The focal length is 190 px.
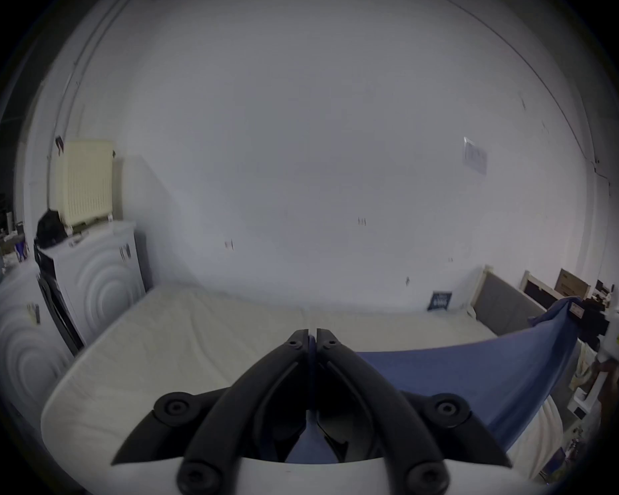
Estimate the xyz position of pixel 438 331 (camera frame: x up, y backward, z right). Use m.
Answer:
(-0.444, -0.791, 0.685)

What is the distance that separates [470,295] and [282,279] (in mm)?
1261

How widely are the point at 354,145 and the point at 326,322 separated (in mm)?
830

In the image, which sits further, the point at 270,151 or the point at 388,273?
the point at 388,273

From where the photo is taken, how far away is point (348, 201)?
2.804ft

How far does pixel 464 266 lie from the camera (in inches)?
37.31

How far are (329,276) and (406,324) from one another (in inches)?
19.13

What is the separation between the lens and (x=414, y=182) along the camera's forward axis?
32.21 inches

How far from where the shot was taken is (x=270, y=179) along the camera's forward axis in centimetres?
82.9

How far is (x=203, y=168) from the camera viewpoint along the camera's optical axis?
80.7 cm

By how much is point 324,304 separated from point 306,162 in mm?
736

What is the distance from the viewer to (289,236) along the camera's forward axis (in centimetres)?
90.6

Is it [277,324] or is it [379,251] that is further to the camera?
[379,251]

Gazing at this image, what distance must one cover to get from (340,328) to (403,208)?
65.0 cm

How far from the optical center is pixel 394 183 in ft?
2.699

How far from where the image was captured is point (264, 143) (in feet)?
2.547

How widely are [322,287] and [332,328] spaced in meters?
0.237

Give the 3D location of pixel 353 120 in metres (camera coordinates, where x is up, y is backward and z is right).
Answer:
(0.587, -0.736, 0.203)

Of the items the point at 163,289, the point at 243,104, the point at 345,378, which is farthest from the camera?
the point at 163,289

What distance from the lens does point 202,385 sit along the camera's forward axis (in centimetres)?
41.8

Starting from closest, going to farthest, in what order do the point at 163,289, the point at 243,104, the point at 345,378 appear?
1. the point at 345,378
2. the point at 243,104
3. the point at 163,289

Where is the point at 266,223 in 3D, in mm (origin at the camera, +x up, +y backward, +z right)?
(114, -889, -205)

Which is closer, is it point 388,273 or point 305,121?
point 305,121
